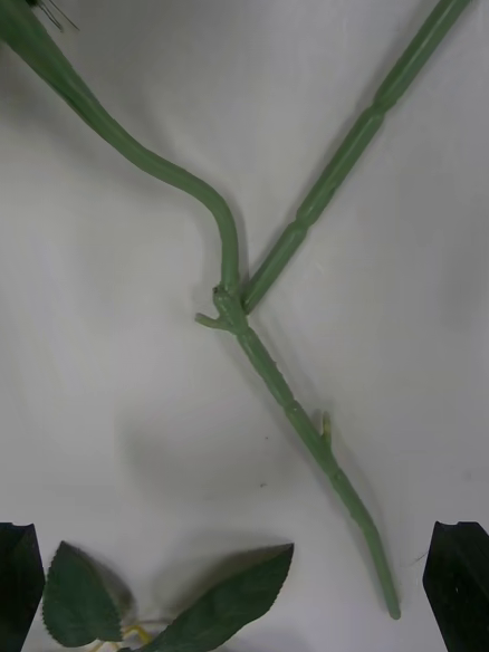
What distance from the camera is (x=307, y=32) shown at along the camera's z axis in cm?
9.5

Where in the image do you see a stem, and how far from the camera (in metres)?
[295,416], 0.142 metres

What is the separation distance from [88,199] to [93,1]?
4.3 centimetres

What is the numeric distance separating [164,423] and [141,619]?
111 millimetres

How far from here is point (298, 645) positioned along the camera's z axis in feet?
0.675

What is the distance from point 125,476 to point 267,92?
129 millimetres

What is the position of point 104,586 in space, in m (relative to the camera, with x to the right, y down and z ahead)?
(-0.056, 0.104, 0.173)

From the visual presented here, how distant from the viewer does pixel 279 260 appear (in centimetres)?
11.9

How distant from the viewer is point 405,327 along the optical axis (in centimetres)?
13.0

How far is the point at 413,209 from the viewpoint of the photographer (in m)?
0.113

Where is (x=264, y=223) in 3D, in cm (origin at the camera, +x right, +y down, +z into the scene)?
(0.5, -2.7, 11.4)

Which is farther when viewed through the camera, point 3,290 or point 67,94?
point 3,290

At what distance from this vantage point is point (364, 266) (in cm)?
12.0

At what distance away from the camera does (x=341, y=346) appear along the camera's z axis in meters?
0.132

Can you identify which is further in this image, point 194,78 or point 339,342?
point 339,342

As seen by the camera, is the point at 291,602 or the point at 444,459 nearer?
the point at 444,459

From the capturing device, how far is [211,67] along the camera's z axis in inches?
3.83

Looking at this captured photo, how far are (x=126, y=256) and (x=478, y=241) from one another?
95 mm
